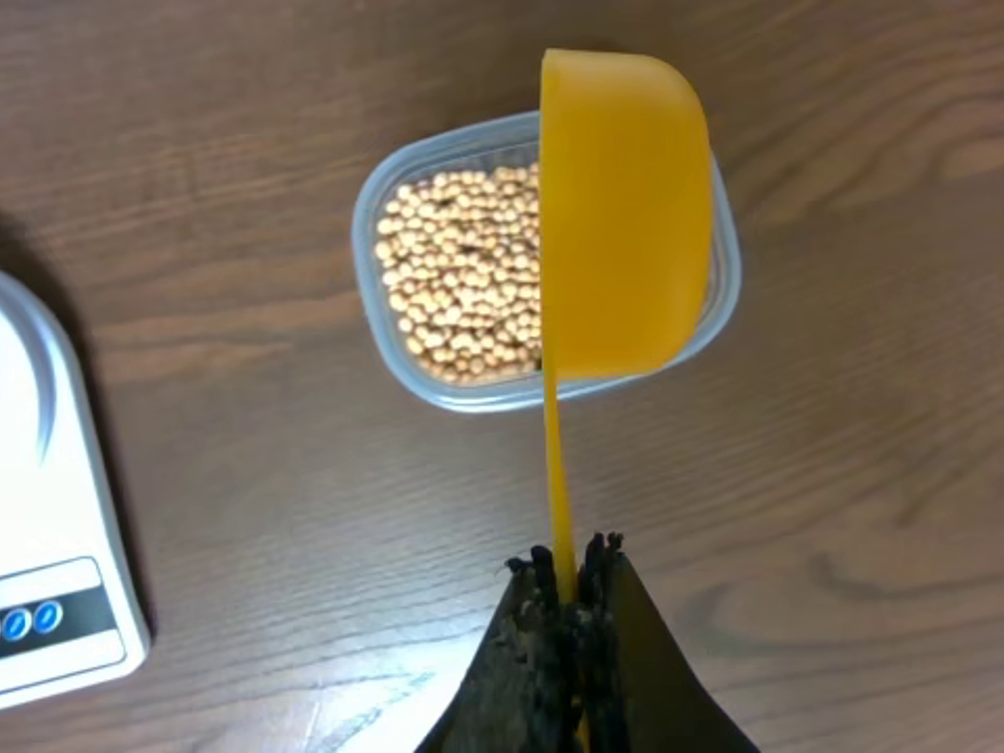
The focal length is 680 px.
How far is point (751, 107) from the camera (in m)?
0.37
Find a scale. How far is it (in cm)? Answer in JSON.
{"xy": [19, 628], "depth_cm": 31.6}
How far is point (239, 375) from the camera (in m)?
0.35
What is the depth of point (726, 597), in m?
0.36
